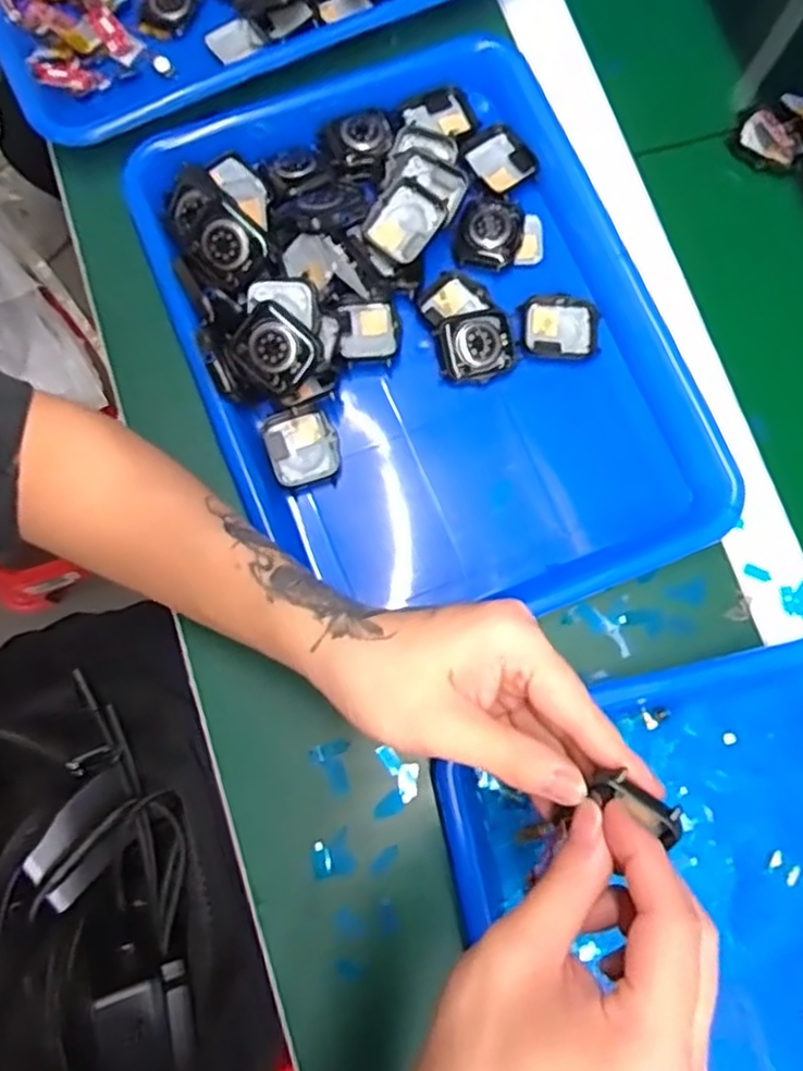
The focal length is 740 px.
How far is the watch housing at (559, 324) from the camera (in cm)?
43.3
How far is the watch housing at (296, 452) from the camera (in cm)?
41.5
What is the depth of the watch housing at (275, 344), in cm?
39.3
